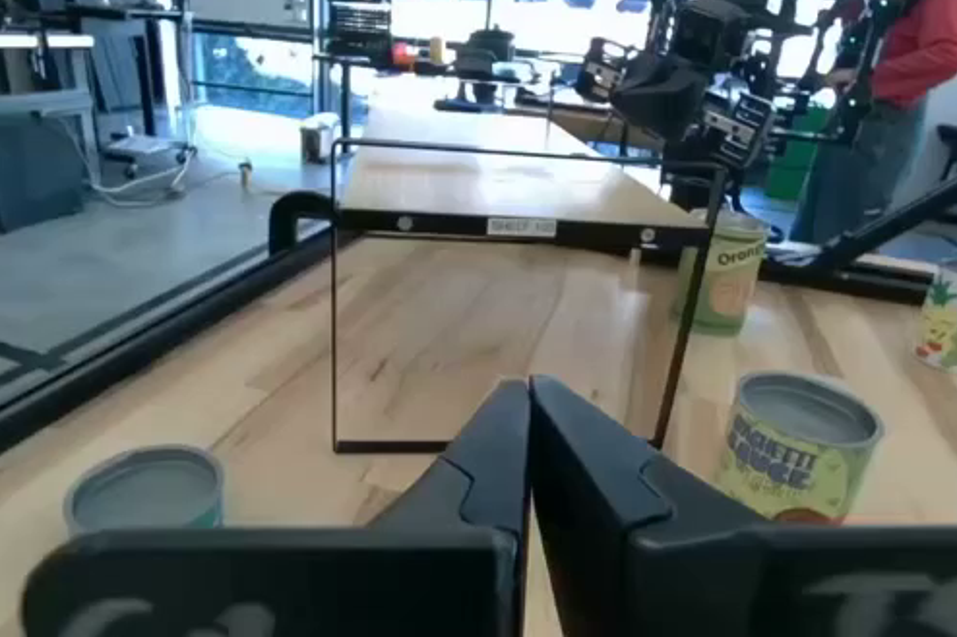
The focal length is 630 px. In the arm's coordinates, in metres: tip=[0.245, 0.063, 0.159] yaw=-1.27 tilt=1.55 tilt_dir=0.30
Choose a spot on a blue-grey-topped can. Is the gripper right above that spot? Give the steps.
Blue-grey-topped can: pixel (154, 488)
Going straight down, the gripper lands: below the picture
Gap right in the picture ≈ -0.143 m
Gap up in the picture ≈ 0.142 m
Picture right, in the arm's axes = (cos(yaw), sin(yaw)) = (cos(-1.27), sin(-1.27)) = (0.296, -0.955)
Picture up, in the arm's axes = (-sin(yaw), cos(yaw)) = (0.955, 0.296)
Move = gap right · picture right + gap up · picture up = -0.143 · (0.296, -0.955) + 0.142 · (0.955, 0.296) = (0.093, 0.179) m
Target = tip + move = (0.245, 0.063) + (0.093, 0.179) = (0.338, 0.242) m
Distance to move = √(0.093² + 0.179²) = 0.202 m
Lined up (within 0.02 m)? 0.202 ≥ 0.02, so no
